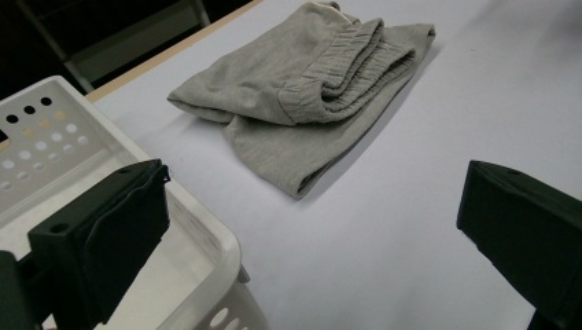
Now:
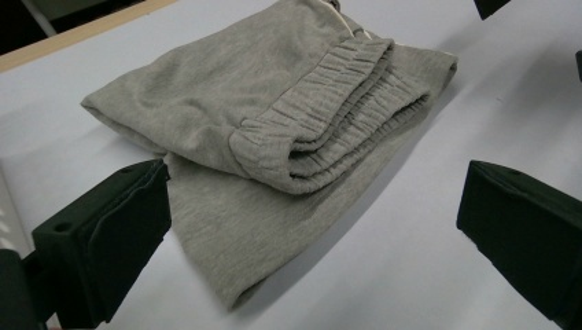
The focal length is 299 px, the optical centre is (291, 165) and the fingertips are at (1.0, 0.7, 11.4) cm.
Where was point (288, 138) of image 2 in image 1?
[319, 81]
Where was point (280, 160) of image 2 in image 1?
[316, 95]
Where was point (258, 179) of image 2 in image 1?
[301, 120]
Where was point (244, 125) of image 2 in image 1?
[286, 86]
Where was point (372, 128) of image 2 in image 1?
[376, 76]
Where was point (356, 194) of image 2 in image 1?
[372, 120]
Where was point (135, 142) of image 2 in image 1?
[207, 118]
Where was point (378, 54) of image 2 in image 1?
[372, 29]
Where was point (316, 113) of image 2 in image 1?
[334, 71]
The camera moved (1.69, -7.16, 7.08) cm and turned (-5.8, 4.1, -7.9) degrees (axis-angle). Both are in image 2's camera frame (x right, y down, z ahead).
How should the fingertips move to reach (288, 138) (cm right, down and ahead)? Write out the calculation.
In image 1: (319, 81)
Lens distortion: small
With the camera's turn undone = (319, 81) rotated by (5.8, -4.1, 7.9) degrees = (312, 51)
Disparity in y = 51 - 138 = -87 px
Pixels from centre = 51 - 165 = -114 px
Depth = (focal length * move down - pixels from centre * move ahead) / disparity = (299 * (-7.16) - (-114) * 7.08) / (-87) = (-2140.84 - (-807.12)) / (-87) = -1333.72 / (-87) = 15.3 cm
Right of the camera = (x - centre x) * depth / focal length = (288 - 291) * 15.3 / 299 = -0.2 cm
Down from the camera = (y - centre y) * depth / focal length = (138 - 165) * 15.3 / 299 = -1.4 cm
From the fingertips = (right, down, depth) - fingertips = (-0.2, -1.4, 15.3) - (1.0, 0.7, 11.4) = (-1.2, -2.1, 3.9) cm
Between the fingers? no
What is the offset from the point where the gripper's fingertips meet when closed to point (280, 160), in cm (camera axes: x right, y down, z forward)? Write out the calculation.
In image 1: (316, 95)
Lens distortion: small
With the camera's turn undone = (316, 95) rotated by (5.8, -4.1, 7.9) degrees = (307, 65)
Disparity in y = 65 - 160 = -95 px
Pixels from centre = 65 - 165 = -100 px
Depth = (focal length * move down - pixels from centre * move ahead) / disparity = (299 * (-7.16) - (-100) * 7.08) / (-95) = (-2140.84 - (-708)) / (-95) = -1432.84 / (-95) = 15.1 cm
Right of the camera = (x - centre x) * depth / focal length = (280 - 291) * 15.1 / 299 = -0.6 cm
Down from the camera = (y - centre y) * depth / focal length = (160 - 165) * 15.1 / 299 = -0.3 cm
From the fingertips = (right, down, depth) - fingertips = (-0.6, -0.3, 15.1) - (1.0, 0.7, 11.4) = (-1.6, -1.0, 3.7) cm
Between the fingers? no
